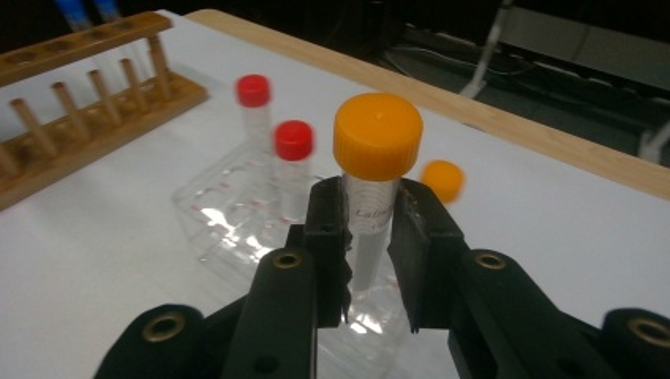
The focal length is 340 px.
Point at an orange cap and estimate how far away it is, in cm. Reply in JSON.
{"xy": [378, 119], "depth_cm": 6.5}
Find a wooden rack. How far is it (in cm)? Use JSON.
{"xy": [59, 146], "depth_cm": 31.6}
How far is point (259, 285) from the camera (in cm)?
6.2
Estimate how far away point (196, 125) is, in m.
0.374
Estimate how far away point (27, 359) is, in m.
0.207
